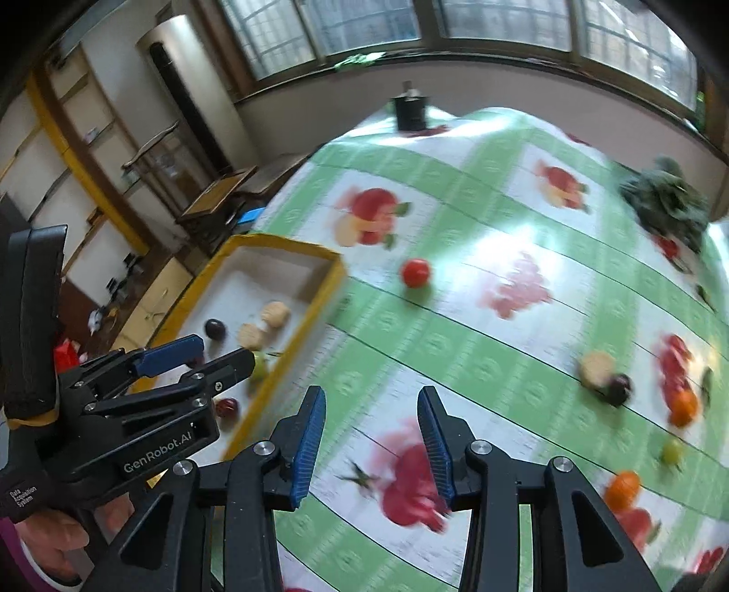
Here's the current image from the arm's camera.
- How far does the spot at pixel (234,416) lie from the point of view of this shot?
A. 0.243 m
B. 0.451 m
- A.
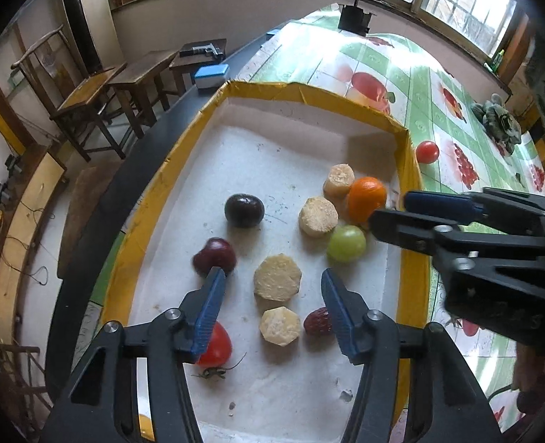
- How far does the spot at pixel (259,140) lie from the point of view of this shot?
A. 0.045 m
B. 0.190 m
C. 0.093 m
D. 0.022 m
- B.
